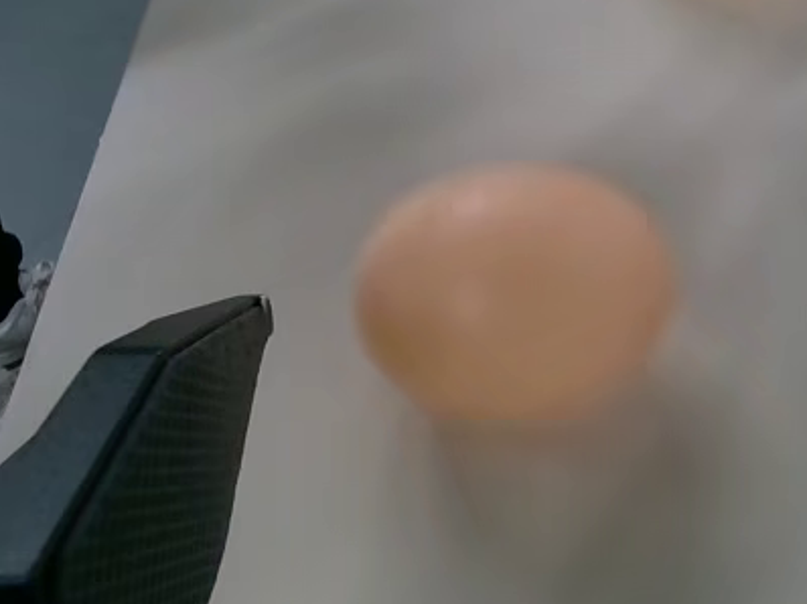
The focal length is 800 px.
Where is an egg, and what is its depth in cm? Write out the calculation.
Location: (514, 288)
Endpoints: (355, 296), (674, 296)
Size in pixels = 674 - 355 = 319 px
Physical size: about 5.3 cm
Depth = focal length * physical size / size in pixels = 800 * 5.3 / 319 = 13.3 cm
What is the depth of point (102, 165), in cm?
19.5
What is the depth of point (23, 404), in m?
0.15
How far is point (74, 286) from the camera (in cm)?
17.3
